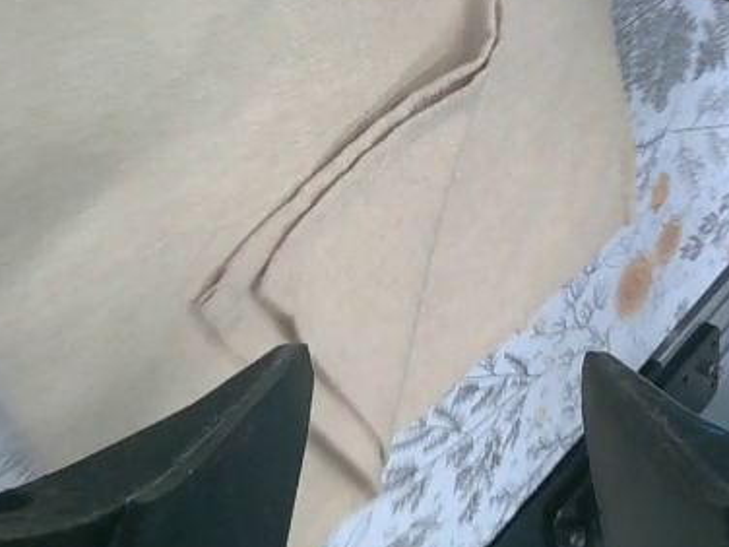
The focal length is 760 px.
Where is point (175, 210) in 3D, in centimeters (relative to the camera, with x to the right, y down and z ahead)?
(-5.3, -1.8, 22.1)

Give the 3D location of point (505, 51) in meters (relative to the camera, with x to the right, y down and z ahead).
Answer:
(0.055, -0.087, 0.293)

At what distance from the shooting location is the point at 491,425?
14.31 inches

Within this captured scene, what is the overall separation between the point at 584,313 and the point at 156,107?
0.855 ft

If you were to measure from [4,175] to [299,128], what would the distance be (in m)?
0.085

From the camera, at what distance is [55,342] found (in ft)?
0.686

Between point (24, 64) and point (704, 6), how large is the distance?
346mm

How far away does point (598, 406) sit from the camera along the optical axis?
0.413 ft

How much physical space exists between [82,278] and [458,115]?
0.147 m

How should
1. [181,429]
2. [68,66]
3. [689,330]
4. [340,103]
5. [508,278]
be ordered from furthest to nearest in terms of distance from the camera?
[689,330], [508,278], [340,103], [68,66], [181,429]

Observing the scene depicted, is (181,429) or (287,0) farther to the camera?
(287,0)

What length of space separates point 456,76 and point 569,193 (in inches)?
3.88

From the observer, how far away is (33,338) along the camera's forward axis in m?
0.205

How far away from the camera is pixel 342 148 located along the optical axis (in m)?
0.254

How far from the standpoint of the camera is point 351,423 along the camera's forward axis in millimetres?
294

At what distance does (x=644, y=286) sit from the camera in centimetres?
43.2

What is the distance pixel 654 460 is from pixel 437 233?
0.209m

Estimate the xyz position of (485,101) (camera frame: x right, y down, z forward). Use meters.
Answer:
(0.047, -0.067, 0.293)

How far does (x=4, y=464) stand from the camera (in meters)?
0.210

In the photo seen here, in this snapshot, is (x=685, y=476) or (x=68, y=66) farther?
(x=68, y=66)

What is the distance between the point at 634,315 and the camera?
0.435m

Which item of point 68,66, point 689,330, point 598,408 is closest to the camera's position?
point 598,408
